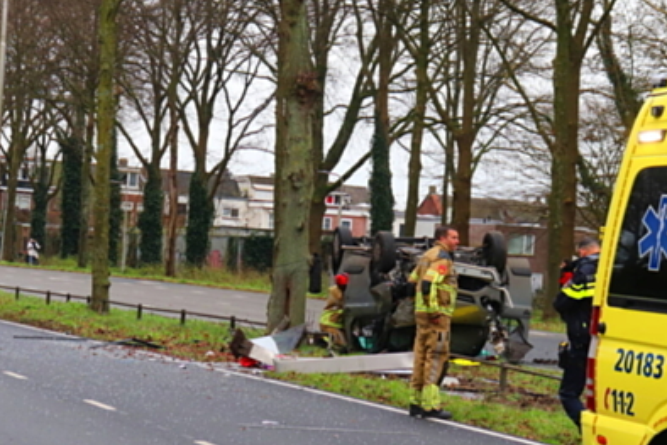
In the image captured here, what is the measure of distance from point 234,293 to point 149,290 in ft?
9.21

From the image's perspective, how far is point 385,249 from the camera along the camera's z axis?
1828 centimetres

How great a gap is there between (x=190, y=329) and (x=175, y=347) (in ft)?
9.45

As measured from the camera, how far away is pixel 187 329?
78.3 ft

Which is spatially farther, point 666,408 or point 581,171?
point 581,171

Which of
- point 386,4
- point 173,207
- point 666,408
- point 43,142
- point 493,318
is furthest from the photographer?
point 43,142

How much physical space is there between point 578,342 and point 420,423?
1810mm

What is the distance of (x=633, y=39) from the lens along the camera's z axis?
3511 centimetres

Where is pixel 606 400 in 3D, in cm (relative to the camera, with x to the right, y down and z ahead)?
(155, 101, 767)

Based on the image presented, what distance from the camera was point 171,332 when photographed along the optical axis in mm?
23082

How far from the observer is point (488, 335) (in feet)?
59.8

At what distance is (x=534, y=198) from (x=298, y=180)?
3166 cm

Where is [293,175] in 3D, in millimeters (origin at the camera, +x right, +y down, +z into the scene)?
(-607, -721, 20360)

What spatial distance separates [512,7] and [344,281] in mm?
9788

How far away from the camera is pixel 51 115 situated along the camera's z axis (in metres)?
58.4

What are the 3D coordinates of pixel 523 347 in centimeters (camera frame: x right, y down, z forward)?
(268, 177, 1897)

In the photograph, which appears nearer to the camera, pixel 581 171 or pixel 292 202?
pixel 292 202

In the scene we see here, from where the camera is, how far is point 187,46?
1834 inches

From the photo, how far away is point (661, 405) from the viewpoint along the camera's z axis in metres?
7.12

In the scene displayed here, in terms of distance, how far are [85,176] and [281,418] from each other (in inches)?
1675

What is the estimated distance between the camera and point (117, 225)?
66.8m

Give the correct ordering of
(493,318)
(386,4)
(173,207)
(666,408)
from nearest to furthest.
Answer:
1. (666,408)
2. (493,318)
3. (386,4)
4. (173,207)
